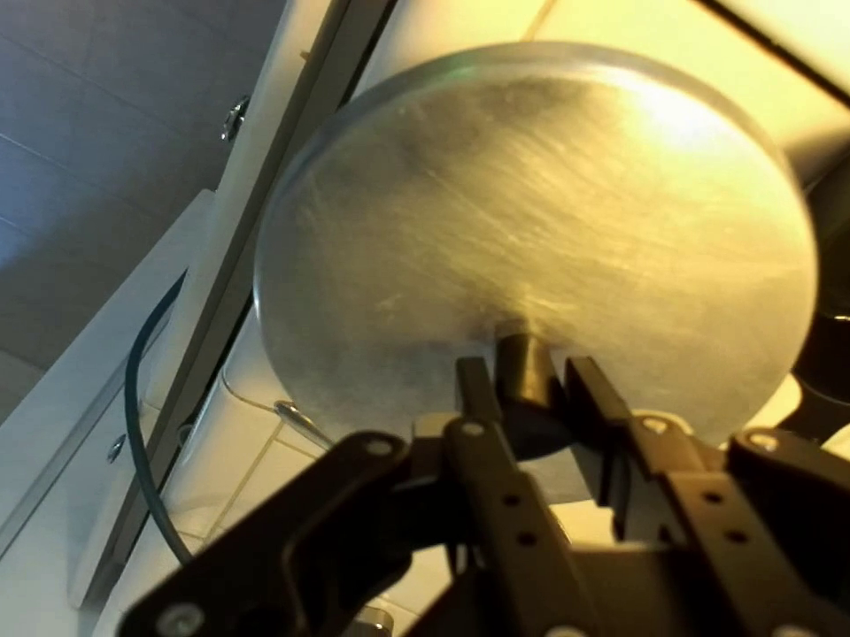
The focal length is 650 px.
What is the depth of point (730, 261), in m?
0.160
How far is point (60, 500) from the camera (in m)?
0.759
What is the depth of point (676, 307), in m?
0.169
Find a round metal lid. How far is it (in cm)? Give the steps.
Pixel: (533, 211)
Edges: (258, 240), (815, 242)
Size in the image = √((815 − 258)² + (242 − 240)²) = 557 px
Physical size ≈ 13.8 cm
Depth = focal length × physical size / size in the image = 650 × 13.8 / 557 = 16.1 cm
